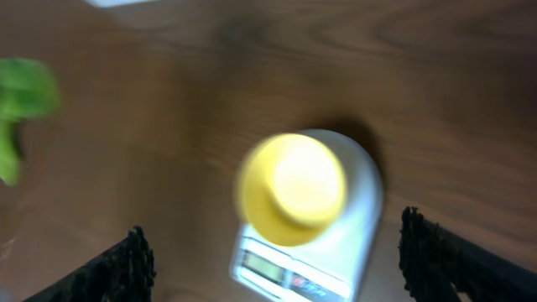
Gripper frame: the display near [256, 263]'s up/down offset from the tool axis? Round it. Reply in plain English. 21 cm down relative to the gripper axis.
Could you tell me the side and height adjustment to line the gripper up with the scale near [312, 272]? Round it. Reply in plain English. 5 cm to the right and 19 cm down, roughly.
what depth is the scale near [312, 272] at
Round it. Reply in plain English. 31 cm.
State whether the display near [256, 263] appears left or right of the gripper. Reply in plain English. Should be left.
